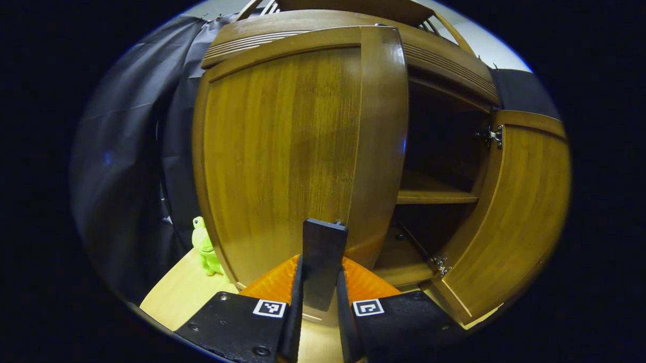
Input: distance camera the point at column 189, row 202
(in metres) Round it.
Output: about 0.56 metres
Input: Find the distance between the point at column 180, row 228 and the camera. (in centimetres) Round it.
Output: about 51 centimetres
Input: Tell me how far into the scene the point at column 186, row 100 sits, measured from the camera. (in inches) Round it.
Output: about 17 inches
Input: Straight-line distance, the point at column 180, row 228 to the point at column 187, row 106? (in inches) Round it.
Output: about 23 inches
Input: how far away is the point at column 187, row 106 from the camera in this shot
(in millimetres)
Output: about 444 millimetres
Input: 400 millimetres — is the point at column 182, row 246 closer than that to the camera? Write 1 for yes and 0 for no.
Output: 0
